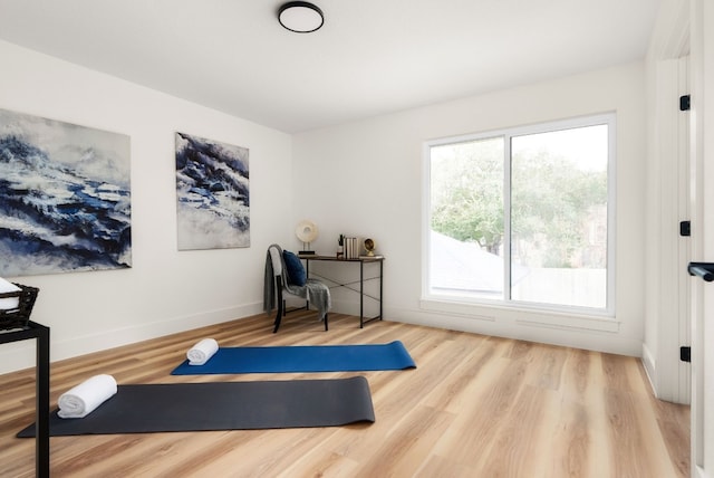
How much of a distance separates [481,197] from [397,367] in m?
2.16

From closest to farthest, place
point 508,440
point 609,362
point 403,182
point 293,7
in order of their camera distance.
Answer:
point 508,440 < point 293,7 < point 609,362 < point 403,182

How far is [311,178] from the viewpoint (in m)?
5.18

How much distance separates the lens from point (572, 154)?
11.5 ft

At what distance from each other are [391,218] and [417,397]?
2.49m

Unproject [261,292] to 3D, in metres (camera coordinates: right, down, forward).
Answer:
(-1.29, 0.72, 4.89)

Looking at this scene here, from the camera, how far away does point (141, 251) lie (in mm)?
3619

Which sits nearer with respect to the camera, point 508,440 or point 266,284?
point 508,440

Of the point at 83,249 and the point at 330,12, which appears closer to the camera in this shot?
the point at 330,12

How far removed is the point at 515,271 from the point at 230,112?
3774 millimetres

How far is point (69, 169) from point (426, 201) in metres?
3.53

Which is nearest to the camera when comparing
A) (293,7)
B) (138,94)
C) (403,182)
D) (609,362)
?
(293,7)

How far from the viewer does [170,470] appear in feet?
5.32

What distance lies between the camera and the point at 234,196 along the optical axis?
4500 millimetres

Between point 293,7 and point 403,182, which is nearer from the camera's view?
point 293,7

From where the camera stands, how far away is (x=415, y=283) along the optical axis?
4324 millimetres

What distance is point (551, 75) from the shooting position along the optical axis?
3389 millimetres

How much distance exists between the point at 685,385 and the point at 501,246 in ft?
6.20

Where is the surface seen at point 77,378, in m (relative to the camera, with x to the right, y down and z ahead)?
(-2.07, 1.03, 2.67)

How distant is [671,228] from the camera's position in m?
2.32

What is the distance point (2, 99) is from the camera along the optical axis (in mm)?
2762

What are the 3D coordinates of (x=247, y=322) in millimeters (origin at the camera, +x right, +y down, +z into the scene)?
(-1349, 1021, 4430)

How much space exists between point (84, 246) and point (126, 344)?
1009 millimetres
